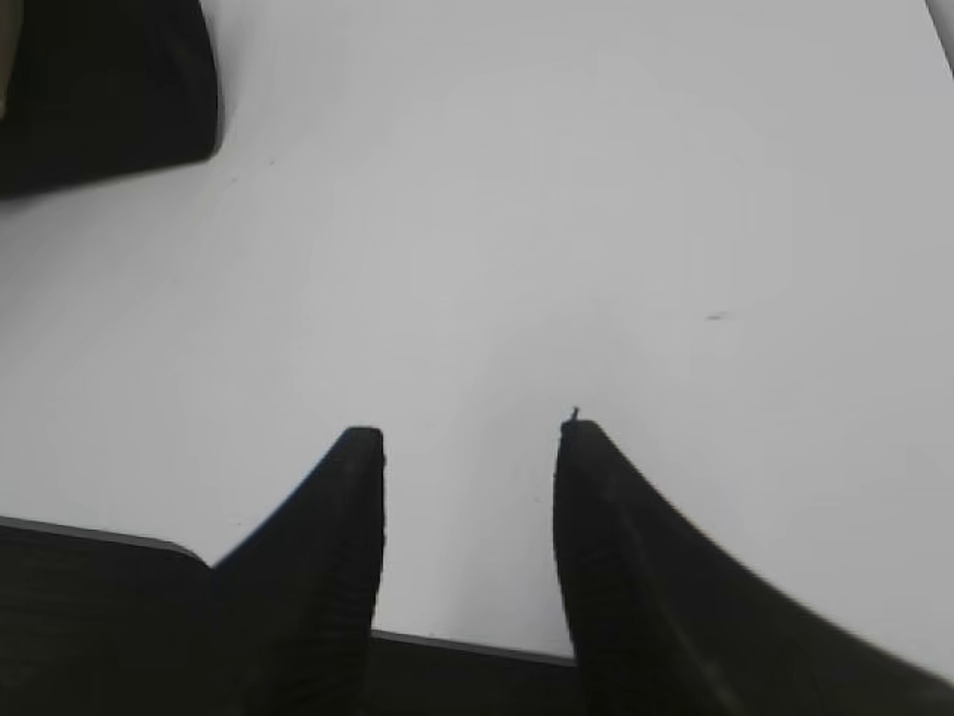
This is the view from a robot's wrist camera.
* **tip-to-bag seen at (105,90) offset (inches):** left 7.6 / up 1.0 / forward 12.8
